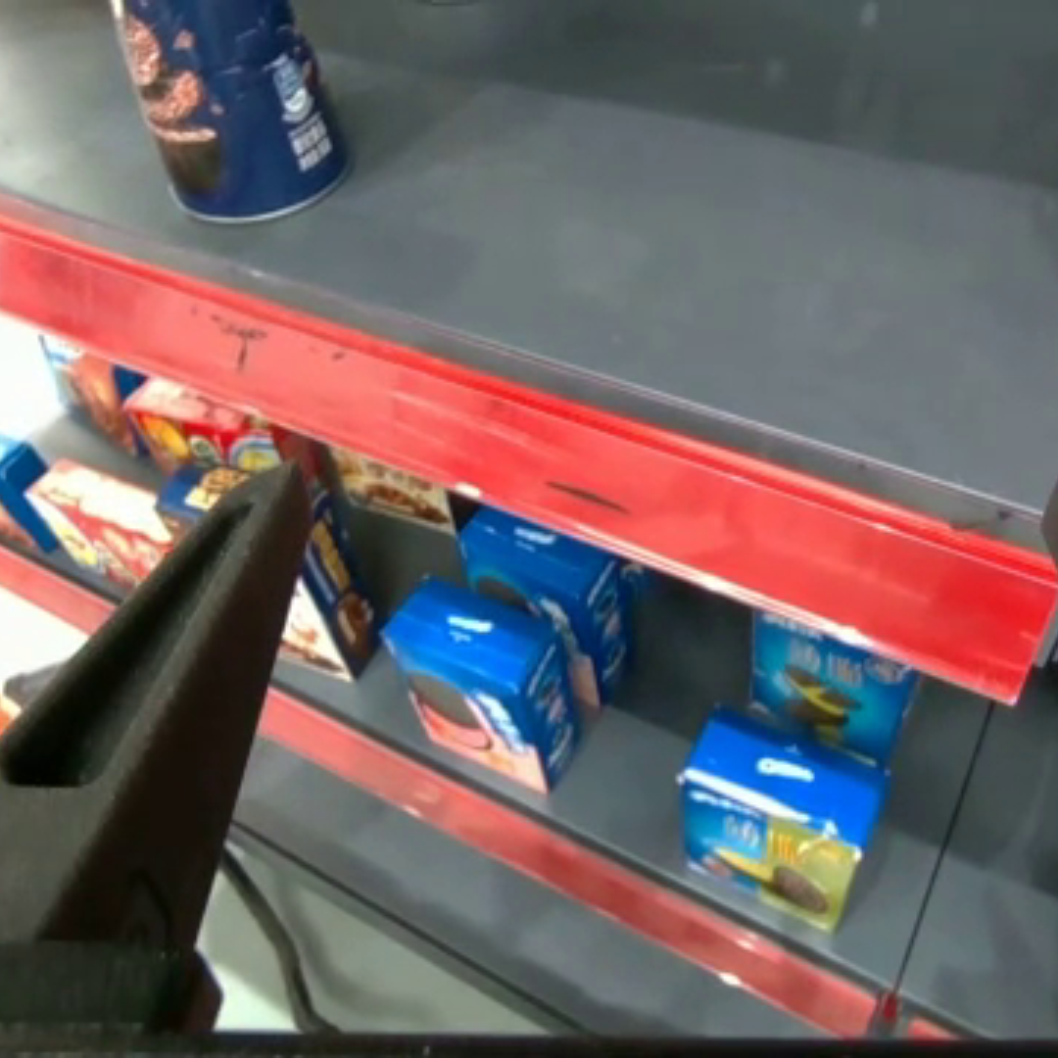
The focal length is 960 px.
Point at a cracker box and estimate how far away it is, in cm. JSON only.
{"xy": [480, 656], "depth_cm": 56.7}
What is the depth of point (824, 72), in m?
0.373
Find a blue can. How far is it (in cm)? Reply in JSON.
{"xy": [218, 57], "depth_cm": 29.8}
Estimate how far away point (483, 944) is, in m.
0.739
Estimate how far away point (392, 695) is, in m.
0.704
